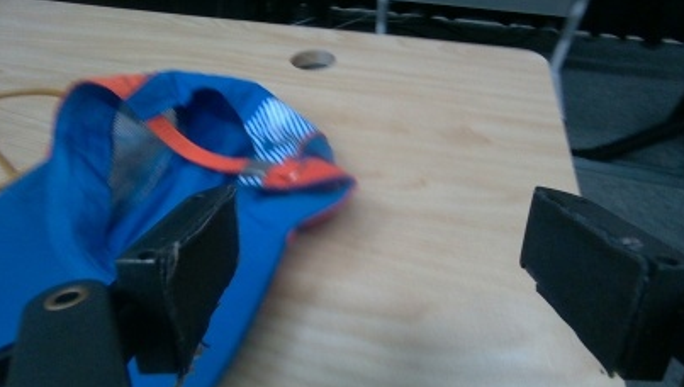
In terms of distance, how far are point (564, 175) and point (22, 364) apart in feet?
1.002

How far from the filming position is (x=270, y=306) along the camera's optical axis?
0.202 metres

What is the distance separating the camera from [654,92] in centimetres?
144.9

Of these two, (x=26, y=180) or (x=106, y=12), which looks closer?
(x=26, y=180)

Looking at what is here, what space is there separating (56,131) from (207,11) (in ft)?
4.963

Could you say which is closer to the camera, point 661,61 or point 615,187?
point 615,187

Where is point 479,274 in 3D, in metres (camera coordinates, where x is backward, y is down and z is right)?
(-0.214, 0.047, 0.080)

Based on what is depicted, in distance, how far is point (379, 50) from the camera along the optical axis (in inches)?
16.69

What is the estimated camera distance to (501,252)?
225 millimetres

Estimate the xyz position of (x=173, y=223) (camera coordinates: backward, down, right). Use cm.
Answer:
(-7.4, 0.6, -3.4)

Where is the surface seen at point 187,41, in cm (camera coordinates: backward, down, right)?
(-45.0, -18.7, -19.0)

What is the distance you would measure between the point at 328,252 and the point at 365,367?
7.1cm

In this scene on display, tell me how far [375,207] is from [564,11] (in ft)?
5.219

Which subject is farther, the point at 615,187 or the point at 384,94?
the point at 615,187

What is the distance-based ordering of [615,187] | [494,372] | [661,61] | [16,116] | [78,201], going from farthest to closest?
[661,61] > [615,187] > [16,116] > [78,201] > [494,372]

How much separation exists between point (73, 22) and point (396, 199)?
528 millimetres

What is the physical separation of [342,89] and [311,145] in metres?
0.134

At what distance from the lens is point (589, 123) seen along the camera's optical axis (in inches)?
51.60

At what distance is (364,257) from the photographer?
224mm

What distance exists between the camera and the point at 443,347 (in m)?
0.185

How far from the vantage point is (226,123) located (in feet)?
0.997

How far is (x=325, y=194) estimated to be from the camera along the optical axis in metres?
0.215

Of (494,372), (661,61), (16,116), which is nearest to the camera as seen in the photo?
(494,372)
